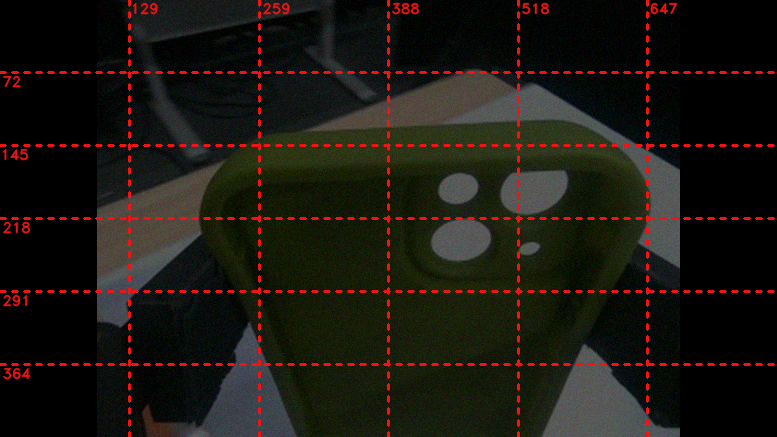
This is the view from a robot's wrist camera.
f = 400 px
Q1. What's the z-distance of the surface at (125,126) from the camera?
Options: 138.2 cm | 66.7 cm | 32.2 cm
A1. 138.2 cm

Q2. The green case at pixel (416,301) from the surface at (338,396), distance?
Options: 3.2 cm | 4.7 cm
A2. 4.7 cm

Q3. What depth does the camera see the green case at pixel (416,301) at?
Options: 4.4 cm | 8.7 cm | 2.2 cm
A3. 8.7 cm

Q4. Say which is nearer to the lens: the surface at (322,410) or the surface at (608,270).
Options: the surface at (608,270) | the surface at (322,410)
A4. the surface at (608,270)

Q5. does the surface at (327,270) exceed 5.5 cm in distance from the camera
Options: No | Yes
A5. Yes

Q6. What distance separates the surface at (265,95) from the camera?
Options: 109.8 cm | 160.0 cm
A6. 160.0 cm

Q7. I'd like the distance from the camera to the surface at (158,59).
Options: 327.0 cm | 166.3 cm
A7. 166.3 cm

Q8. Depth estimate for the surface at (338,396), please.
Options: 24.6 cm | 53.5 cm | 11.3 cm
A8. 11.3 cm

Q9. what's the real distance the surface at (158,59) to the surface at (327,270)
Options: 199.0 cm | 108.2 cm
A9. 199.0 cm

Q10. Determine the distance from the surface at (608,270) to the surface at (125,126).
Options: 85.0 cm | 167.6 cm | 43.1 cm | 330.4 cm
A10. 167.6 cm

